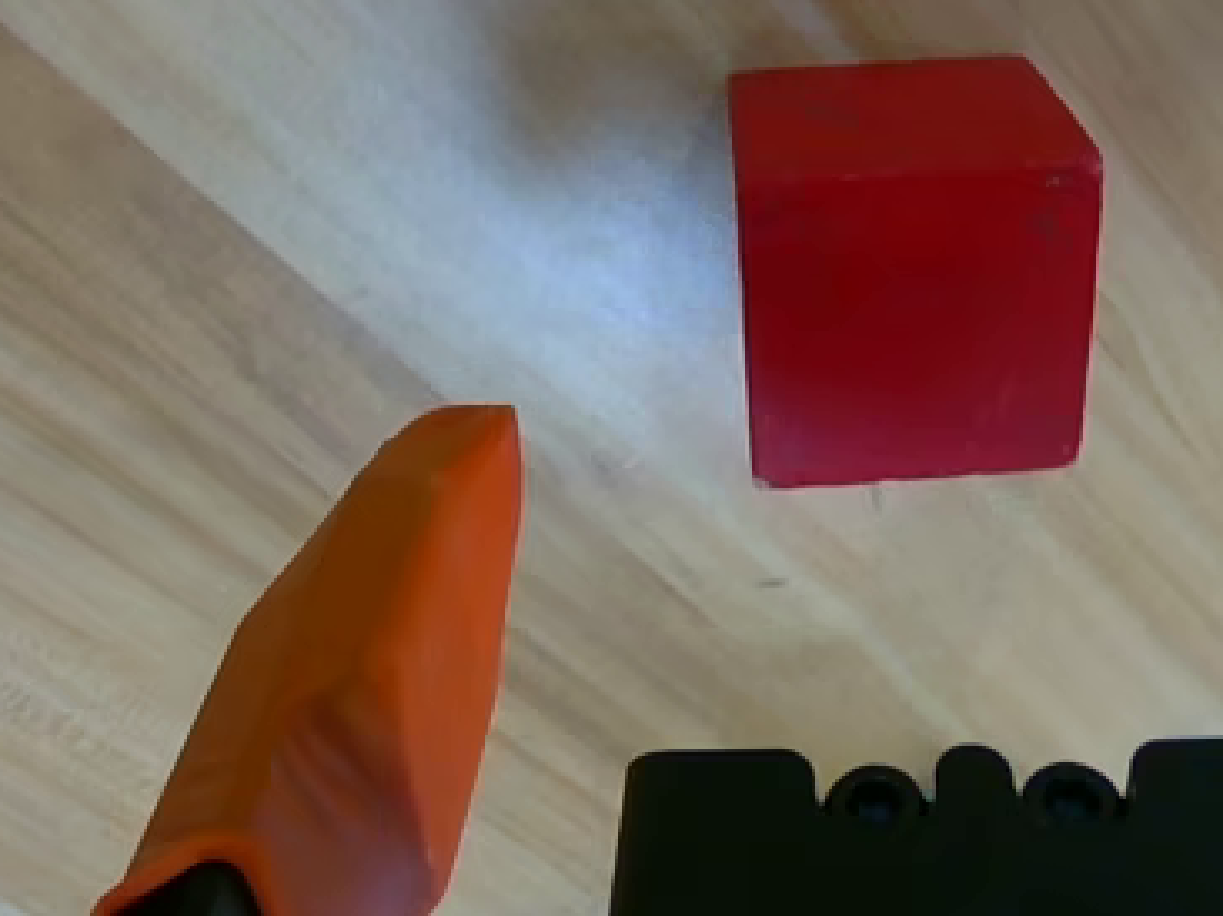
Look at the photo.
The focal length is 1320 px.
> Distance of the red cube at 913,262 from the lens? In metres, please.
0.14 metres
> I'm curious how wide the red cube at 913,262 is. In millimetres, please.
39 millimetres
